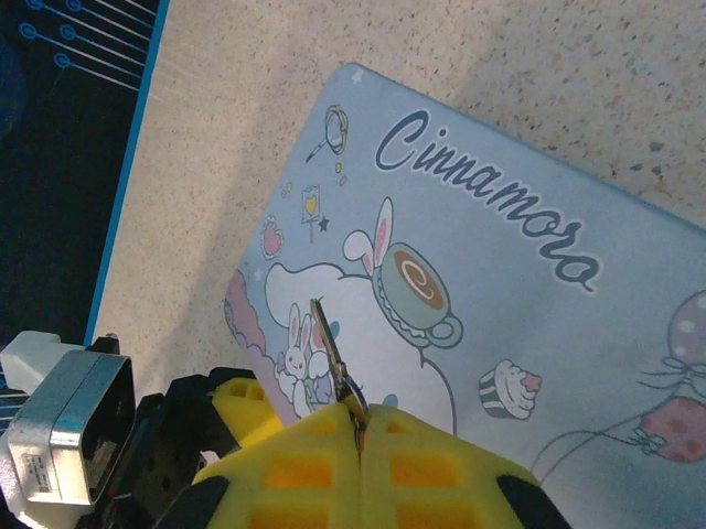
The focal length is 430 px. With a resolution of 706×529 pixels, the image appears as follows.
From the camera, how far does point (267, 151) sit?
13.52 inches

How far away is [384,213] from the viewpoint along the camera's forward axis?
0.141 metres

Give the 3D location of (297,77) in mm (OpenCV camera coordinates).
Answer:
(-44, -146, 327)

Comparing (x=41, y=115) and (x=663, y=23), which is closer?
(x=663, y=23)

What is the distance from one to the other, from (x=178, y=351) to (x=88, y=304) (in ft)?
1.206

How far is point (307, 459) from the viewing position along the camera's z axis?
0.072 metres

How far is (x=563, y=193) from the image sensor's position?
10.2cm

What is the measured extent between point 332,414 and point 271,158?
0.283m

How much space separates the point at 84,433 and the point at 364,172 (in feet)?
0.428

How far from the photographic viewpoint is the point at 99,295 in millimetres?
661

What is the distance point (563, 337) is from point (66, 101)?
0.707 m

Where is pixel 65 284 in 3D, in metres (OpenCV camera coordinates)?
(-0.437, 0.024, 0.647)

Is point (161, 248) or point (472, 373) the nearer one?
point (472, 373)

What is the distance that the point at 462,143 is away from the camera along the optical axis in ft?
0.406

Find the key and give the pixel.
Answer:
[332,353]

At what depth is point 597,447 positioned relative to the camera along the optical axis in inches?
3.56

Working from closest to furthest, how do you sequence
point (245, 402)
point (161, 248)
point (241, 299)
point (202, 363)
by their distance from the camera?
point (241, 299) → point (245, 402) → point (202, 363) → point (161, 248)

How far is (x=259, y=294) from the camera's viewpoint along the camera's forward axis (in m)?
0.188
